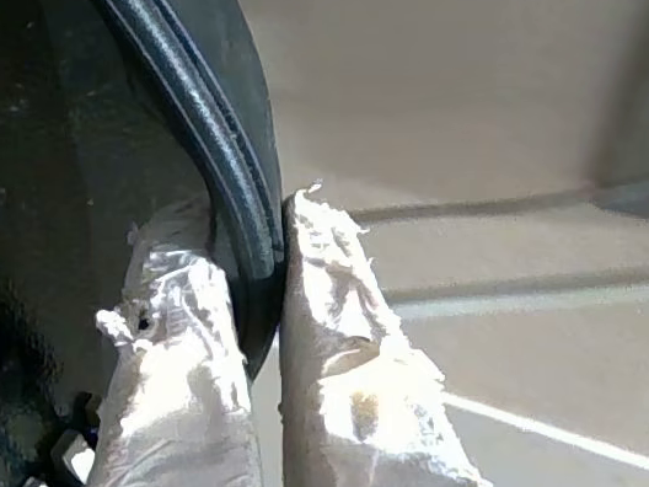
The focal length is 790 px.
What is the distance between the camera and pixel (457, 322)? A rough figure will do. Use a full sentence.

The camera's distance to pixel (457, 322) comes out to 44 cm.

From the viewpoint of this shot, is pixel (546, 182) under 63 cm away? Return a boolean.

True

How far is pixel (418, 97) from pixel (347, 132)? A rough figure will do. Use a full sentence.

Taking depth into account, pixel (418, 97) and pixel (347, 132) are 4 cm apart.

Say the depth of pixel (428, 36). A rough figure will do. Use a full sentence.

The z-distance from the camera to pixel (428, 36) is 28 cm.

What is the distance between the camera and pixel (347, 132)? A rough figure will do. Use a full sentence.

From where the picture was taken, pixel (347, 132) is about 33 cm away.

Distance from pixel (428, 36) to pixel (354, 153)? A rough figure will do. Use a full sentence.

The real-world distance between pixel (354, 153) and pixel (428, 36) is approximately 7 cm.

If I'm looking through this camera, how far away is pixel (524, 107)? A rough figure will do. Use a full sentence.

Seen from the camera, pixel (524, 107) lies at a depth of 30 cm.

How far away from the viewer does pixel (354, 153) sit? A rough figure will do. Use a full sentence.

The depth at pixel (354, 153) is 34 cm.

